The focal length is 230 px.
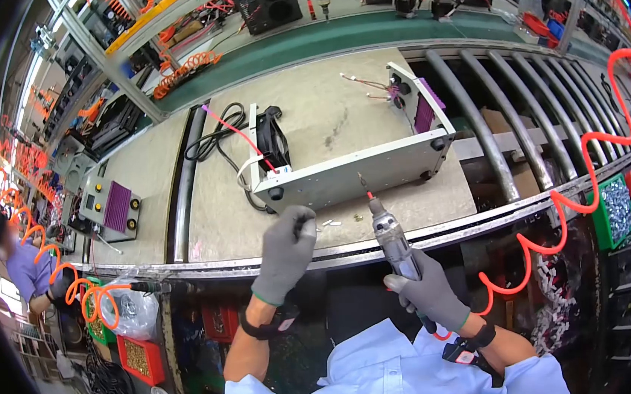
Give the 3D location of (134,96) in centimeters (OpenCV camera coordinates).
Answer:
(-80.6, -43.0, 70.9)

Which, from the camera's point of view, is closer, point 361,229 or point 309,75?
point 361,229

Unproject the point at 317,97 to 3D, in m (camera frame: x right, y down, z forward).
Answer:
(0.004, -0.284, 0.619)

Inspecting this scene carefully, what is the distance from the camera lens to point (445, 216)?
1.368ft

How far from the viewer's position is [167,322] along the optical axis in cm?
48.1

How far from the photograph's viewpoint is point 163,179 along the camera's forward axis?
66.0 centimetres

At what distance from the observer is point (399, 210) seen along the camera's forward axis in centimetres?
44.7

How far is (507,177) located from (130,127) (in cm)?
151.3

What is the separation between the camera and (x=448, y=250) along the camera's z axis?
0.59m

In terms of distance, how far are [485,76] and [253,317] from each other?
0.92 meters

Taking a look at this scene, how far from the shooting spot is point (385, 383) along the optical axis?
25.8 cm

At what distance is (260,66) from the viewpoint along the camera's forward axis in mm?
789

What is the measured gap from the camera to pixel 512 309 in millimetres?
738

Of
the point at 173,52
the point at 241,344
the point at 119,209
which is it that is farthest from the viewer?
the point at 173,52

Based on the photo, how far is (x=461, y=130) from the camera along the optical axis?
1.05m

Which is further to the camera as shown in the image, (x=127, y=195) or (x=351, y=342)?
(x=127, y=195)

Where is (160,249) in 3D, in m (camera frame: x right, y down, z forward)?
(-0.461, 0.158, 0.564)

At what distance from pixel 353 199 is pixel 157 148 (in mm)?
767

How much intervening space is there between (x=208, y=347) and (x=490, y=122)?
1662 mm

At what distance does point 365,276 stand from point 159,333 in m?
0.59

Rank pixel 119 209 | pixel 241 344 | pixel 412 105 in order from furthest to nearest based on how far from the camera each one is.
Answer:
pixel 119 209 → pixel 412 105 → pixel 241 344

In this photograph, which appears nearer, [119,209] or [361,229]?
[361,229]

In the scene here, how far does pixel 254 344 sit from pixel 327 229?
0.27 metres
